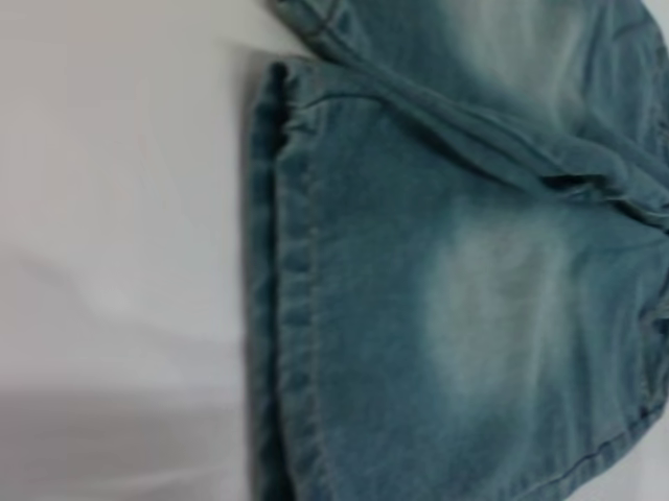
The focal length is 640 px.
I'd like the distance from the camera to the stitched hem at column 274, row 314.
Roughly 20.4 cm from the viewpoint.
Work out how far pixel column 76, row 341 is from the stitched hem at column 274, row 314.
I'd say 6.5 cm.
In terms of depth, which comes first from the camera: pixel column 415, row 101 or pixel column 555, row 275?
Pixel column 415, row 101, I think.
